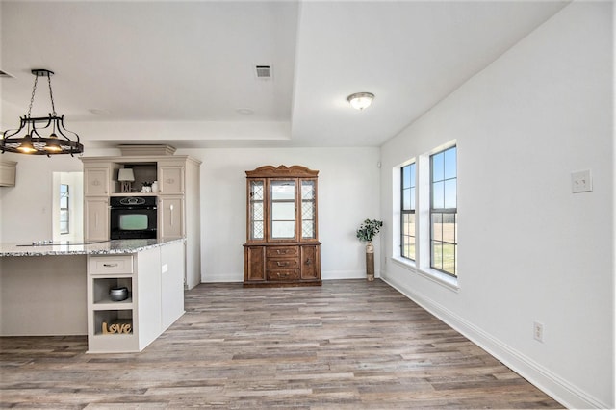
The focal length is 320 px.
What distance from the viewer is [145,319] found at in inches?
114

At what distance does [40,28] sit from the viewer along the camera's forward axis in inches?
97.3

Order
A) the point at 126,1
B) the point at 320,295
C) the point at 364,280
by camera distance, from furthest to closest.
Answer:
the point at 364,280, the point at 320,295, the point at 126,1

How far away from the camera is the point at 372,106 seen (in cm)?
362

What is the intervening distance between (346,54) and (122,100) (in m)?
3.06

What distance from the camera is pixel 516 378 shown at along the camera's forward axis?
2.22 m

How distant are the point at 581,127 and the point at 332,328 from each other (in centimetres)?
257

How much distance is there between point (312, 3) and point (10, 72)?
3317mm

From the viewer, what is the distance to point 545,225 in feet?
6.80

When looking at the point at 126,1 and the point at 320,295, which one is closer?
the point at 126,1

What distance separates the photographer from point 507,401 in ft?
6.43

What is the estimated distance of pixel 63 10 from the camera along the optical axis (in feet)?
7.39

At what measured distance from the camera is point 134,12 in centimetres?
228

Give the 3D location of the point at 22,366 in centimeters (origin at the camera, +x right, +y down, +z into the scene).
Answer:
(-224, 126, 251)

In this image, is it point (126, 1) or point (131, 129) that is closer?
point (126, 1)

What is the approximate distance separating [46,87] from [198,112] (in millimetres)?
1666

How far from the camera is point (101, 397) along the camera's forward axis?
209 cm

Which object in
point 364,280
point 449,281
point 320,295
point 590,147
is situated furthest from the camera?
point 364,280

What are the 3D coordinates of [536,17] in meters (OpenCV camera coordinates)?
(1.42, -1.16, 2.00)

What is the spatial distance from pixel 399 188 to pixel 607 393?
377cm

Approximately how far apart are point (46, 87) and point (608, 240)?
201 inches

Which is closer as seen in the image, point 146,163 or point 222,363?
point 222,363

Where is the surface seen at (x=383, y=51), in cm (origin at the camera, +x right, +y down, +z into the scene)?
(56, -115, 239)
